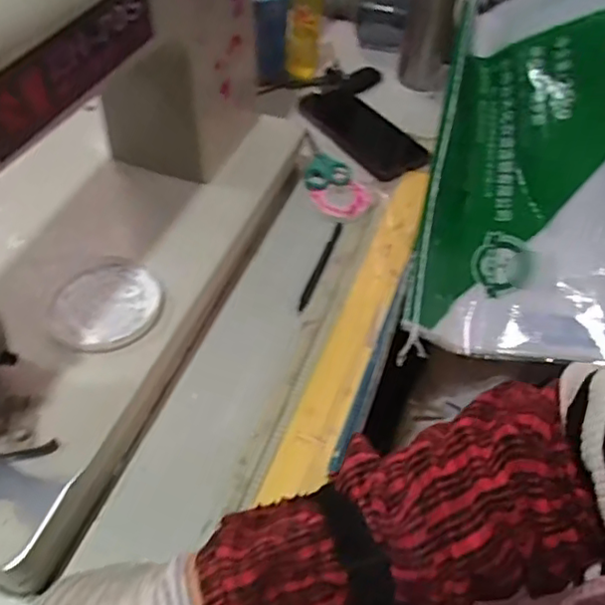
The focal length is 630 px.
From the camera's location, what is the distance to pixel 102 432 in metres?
0.43

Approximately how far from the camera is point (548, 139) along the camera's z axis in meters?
0.73

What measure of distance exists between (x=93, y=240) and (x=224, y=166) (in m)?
0.14

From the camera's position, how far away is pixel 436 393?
2.520ft

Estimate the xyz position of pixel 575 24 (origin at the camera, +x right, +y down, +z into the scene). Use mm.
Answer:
(303, -308, 701)

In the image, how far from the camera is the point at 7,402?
0.44 m

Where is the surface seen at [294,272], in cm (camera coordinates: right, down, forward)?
(-0.8, -2.9, 60.3)

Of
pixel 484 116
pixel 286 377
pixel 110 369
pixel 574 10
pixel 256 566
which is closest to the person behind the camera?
pixel 256 566

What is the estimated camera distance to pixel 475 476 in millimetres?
324

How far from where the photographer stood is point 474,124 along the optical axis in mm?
769

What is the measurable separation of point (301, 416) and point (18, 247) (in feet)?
0.92

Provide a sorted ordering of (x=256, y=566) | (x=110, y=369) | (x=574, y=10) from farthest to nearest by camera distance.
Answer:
(x=574, y=10), (x=110, y=369), (x=256, y=566)

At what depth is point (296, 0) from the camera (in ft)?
2.58

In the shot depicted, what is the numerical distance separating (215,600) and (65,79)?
0.993 feet

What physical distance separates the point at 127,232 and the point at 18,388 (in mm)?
169

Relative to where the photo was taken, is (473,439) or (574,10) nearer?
(473,439)

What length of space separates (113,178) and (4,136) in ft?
0.85

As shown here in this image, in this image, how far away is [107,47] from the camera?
0.41 metres

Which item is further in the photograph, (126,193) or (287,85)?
(287,85)

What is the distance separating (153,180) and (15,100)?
0.26 meters

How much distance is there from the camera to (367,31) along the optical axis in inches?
35.74

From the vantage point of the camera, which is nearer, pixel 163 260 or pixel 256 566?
pixel 256 566

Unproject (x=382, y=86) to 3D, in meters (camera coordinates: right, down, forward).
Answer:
(0.105, -0.282, 0.826)
